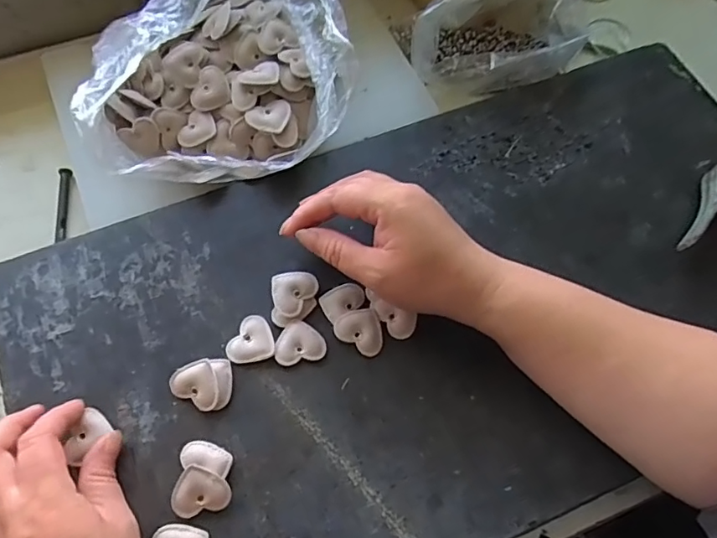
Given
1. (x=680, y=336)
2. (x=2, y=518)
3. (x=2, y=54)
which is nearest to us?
(x=2, y=518)

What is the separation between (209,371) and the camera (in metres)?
0.338

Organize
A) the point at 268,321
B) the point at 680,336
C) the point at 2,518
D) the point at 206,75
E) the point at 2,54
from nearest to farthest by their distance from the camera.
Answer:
1. the point at 2,518
2. the point at 680,336
3. the point at 268,321
4. the point at 206,75
5. the point at 2,54

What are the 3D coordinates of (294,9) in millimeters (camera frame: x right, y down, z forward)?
(-48, -194, 401)

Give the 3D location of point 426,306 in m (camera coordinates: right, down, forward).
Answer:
(0.041, 0.023, 0.331)

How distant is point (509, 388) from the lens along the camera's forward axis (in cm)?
35.8

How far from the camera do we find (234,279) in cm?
37.9

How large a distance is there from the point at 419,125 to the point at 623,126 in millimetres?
163

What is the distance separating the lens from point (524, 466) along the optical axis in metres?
0.343

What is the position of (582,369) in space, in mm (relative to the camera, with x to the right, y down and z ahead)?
(130, 58, 322)

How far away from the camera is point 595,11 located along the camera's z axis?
0.524 metres

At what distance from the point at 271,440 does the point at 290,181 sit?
7.79 inches

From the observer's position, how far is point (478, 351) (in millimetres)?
367

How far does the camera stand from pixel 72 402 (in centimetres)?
32.3

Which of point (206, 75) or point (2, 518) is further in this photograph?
point (206, 75)

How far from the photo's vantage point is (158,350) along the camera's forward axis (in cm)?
35.5

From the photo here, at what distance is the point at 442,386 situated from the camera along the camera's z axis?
14.16 inches

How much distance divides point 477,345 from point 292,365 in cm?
12.5

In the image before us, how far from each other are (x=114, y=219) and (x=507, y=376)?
0.304 m

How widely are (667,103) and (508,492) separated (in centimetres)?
33.2

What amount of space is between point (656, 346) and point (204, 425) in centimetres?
27.3

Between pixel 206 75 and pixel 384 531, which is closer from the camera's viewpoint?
pixel 384 531

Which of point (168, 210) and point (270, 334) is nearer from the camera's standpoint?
point (270, 334)
